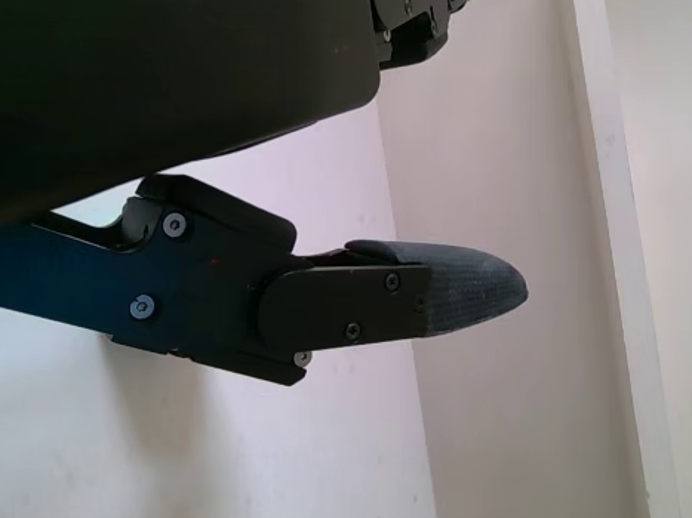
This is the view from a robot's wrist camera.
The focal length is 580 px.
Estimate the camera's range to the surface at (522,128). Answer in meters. roughly 0.450 m
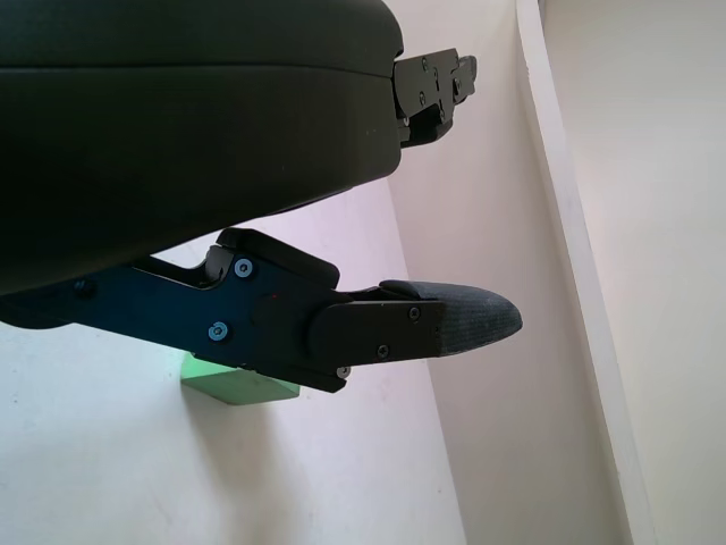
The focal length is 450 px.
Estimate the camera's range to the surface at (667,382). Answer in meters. roughly 0.504 m
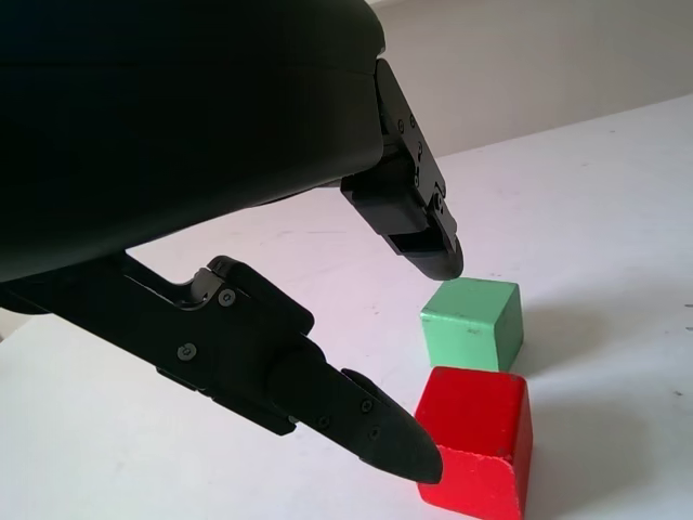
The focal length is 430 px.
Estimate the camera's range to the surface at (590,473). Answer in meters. roughly 0.196 m
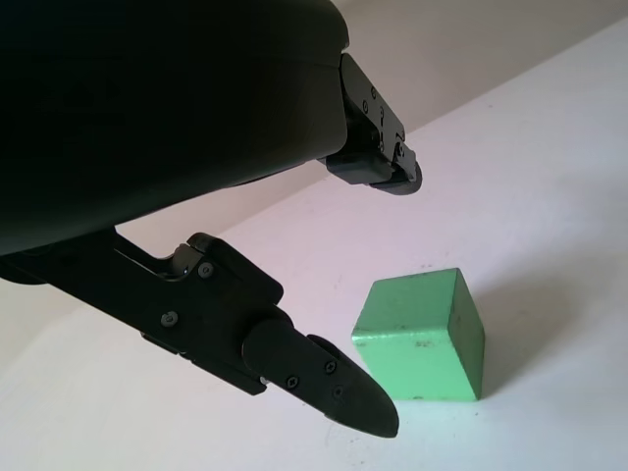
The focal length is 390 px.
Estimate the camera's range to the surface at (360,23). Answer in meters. roughly 0.448 m
